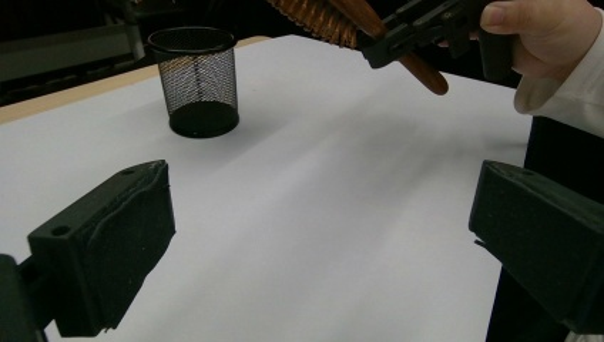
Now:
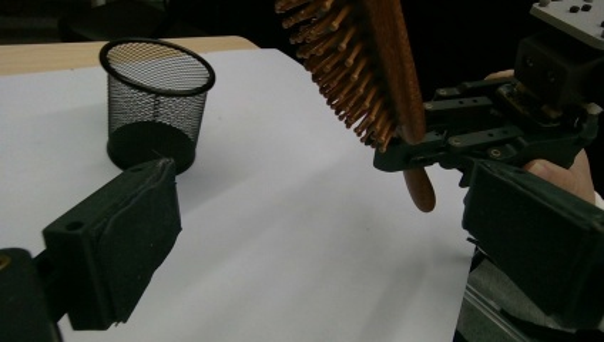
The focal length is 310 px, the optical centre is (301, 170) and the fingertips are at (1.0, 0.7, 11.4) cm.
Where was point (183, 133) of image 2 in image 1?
[224, 104]
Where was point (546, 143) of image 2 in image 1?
out of view
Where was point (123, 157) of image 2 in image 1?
[183, 127]
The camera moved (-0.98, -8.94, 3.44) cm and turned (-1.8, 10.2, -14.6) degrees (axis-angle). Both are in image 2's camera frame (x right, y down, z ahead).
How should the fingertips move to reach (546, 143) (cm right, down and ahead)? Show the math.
Same point in image 1: out of view, so can't triangulate
Depth ≈ 18.5 cm
Right of the camera ≈ 14.8 cm
Down from the camera ≈ -1.7 cm
From the fingertips = (right, down, depth) - fingertips = (14.8, -1.7, 18.5) - (1.0, 0.7, 11.4) = (13.8, -2.4, 7.1) cm
Is that point where the fingertips would close? no
